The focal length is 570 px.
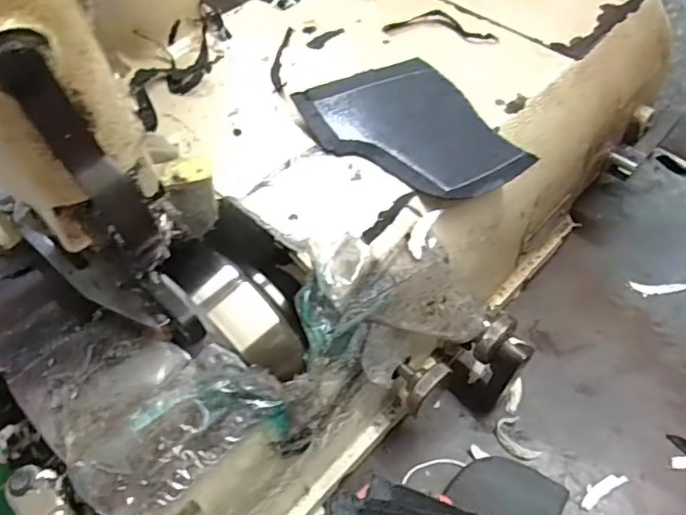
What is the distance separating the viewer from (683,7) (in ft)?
1.531

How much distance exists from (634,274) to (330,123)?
0.864 ft

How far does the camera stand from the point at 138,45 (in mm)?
373

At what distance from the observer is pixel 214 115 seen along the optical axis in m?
0.340

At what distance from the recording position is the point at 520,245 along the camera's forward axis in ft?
1.238

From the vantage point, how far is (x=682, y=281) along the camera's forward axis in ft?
1.335

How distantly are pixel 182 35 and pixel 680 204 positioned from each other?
15.66 inches

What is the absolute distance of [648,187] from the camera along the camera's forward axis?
1.502 feet

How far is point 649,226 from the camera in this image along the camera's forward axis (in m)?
0.436

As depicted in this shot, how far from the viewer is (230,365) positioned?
252mm

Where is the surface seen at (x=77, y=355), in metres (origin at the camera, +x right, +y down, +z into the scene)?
(-0.114, 0.042, 0.255)

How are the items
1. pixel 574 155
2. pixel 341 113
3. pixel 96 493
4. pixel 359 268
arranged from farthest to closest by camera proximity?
pixel 574 155 → pixel 341 113 → pixel 359 268 → pixel 96 493

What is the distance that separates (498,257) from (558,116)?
0.094m

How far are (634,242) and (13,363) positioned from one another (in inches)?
16.21

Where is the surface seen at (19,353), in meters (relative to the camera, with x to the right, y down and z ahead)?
(-0.143, 0.043, 0.264)

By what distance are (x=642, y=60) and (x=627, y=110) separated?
3.5 cm

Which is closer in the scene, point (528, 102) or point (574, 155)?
point (528, 102)

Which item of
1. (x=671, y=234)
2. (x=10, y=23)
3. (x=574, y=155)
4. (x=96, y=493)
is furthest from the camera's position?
(x=671, y=234)

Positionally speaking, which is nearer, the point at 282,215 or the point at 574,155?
the point at 282,215

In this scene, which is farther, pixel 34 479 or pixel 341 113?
pixel 341 113

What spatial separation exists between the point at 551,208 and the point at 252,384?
24.0 cm

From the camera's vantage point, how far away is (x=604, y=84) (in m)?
0.364

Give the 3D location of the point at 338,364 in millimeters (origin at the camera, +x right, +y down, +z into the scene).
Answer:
(-2, 52, 276)
